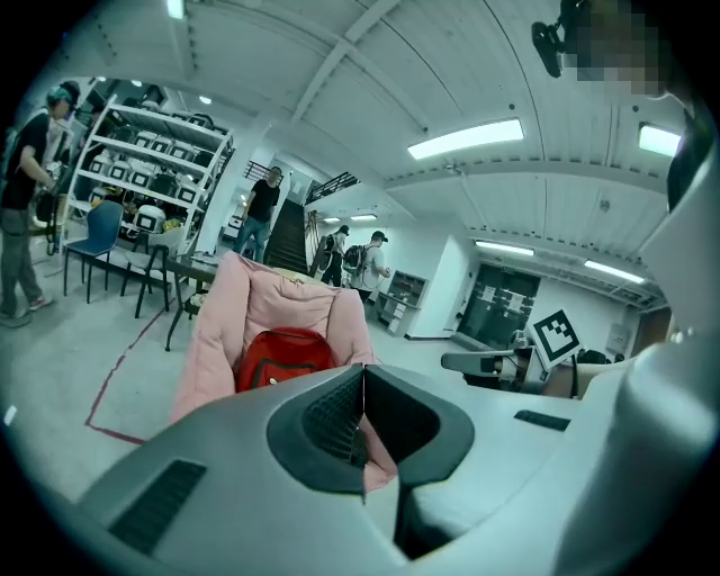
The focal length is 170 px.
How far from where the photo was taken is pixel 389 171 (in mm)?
2849

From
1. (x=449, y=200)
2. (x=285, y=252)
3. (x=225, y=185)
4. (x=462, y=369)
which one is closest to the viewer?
(x=462, y=369)

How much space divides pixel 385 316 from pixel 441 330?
1.76 metres

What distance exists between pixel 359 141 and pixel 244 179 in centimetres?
518.6

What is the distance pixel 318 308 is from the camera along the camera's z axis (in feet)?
2.42

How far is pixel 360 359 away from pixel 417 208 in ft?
13.56

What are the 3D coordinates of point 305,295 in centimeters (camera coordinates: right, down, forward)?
(-23.3, 3.8, 70.4)

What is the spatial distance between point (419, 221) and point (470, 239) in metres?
1.53

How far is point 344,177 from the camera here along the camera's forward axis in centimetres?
465.0

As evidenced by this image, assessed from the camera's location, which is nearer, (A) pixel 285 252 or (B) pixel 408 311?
(B) pixel 408 311

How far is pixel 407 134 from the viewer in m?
1.81

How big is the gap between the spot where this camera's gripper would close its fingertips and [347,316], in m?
0.67

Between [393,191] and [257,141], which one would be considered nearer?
[257,141]

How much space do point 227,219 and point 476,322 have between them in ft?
29.90

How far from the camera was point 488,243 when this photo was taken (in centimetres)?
308.1

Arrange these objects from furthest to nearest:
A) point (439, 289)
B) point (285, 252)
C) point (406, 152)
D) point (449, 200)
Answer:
1. point (285, 252)
2. point (439, 289)
3. point (449, 200)
4. point (406, 152)

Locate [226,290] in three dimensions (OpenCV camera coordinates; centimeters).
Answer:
(-43.8, 1.5, 47.5)

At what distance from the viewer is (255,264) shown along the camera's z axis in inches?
24.63

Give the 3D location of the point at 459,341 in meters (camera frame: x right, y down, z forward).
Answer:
(3.067, 1.704, 4.681)

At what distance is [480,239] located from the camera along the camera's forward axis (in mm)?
3421

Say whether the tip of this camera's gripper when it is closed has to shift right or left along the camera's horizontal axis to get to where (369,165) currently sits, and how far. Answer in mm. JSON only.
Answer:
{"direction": "right", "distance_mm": 174}

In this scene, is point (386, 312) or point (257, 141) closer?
point (257, 141)

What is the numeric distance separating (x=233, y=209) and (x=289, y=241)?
2802mm

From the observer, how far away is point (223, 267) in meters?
0.49

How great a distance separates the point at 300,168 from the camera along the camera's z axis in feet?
15.36

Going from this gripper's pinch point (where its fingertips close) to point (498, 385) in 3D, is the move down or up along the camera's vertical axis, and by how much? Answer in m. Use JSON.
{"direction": "down", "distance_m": 0.083}

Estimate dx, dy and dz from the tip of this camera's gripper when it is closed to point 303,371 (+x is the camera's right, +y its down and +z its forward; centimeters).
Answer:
(-20.5, 24.2, 42.5)
